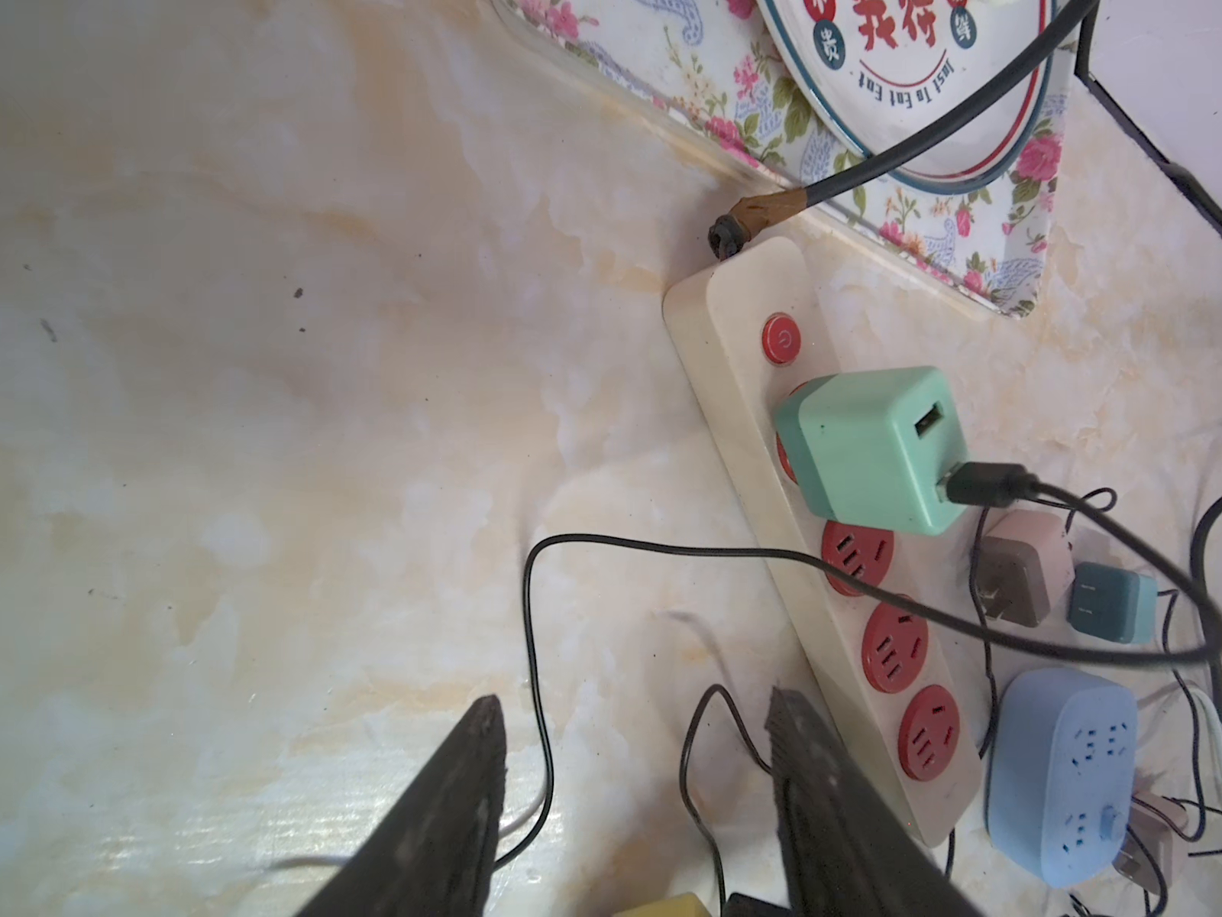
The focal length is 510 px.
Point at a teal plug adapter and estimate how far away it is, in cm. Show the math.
Location: (872, 437)
Edge pixels: (865, 372), (878, 527)
Size in pixels = sqrt((878 - 865)**2 + (527 - 372)**2) = 156 px
Real size ~ 4.5 cm
Depth = focal length * real size / size in pixels = 510 * 4.5 / 156 = 14.7 cm
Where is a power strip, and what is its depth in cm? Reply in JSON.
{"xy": [719, 307], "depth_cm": 16.9}
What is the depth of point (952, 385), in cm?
26.9
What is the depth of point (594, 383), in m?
0.179
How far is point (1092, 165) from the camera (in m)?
0.326
